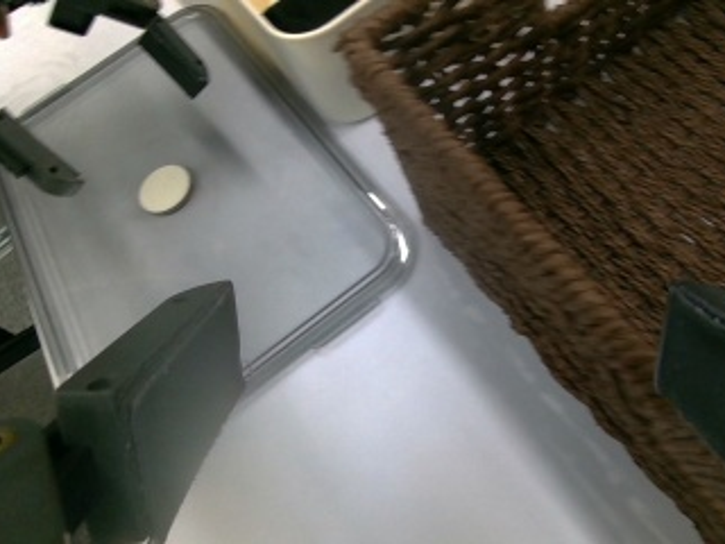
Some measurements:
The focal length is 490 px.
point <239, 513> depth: 9.2 inches
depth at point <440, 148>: 5.5 inches
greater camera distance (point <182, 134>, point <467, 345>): point <182, 134>
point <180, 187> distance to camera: 12.5 inches
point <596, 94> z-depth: 10.3 inches
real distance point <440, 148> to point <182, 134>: 10.1 inches
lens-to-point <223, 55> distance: 14.4 inches
